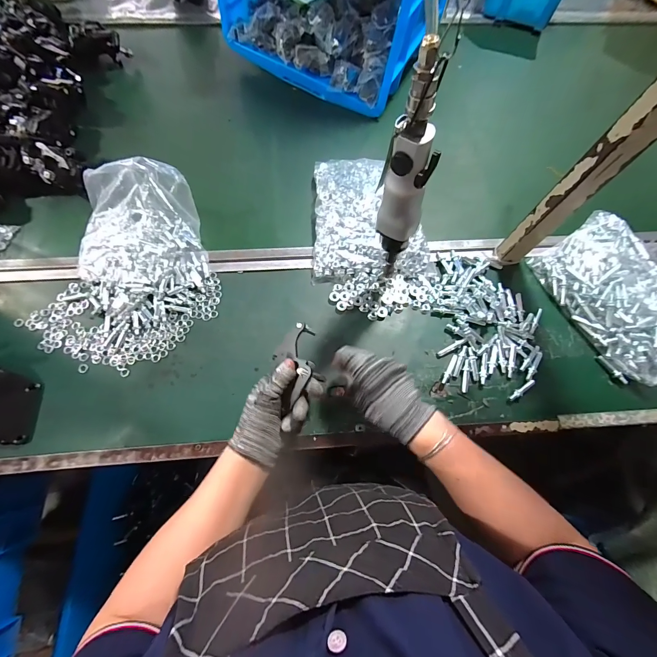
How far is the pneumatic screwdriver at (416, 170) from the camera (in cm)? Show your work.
Edge pixels: (445, 54), (384, 276)
True size parallel to the image plane ≈ 24.5 cm
Size in the image = sqrt((445 - 384)^2 + (276 - 54)^2) = 230 px
Focal length ≈ 320 px
Depth = focal length * true size / size in the image = 320 * 24.5 / 230 = 34.1 cm
